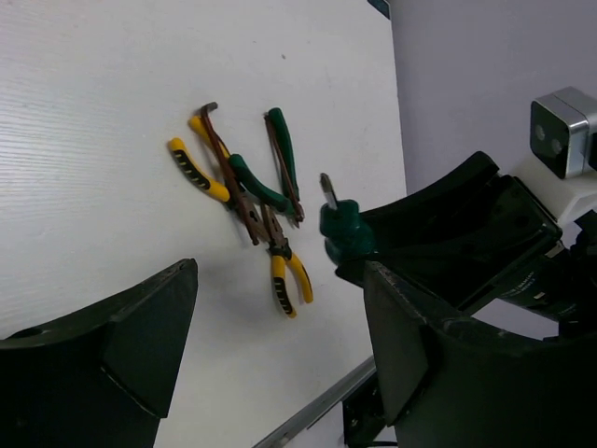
Q: If the green-handled pliers at <284, 153> slid steadily leftward across the picture while the yellow-handled pliers at <190, 168> stayed put, would their side-to-side gap shrink at first?
A: yes
Q: Which way does the green-handled pliers at <284, 153> slide in the picture if it's pulled away from the yellow-handled pliers at <190, 168>, right or left?
A: right
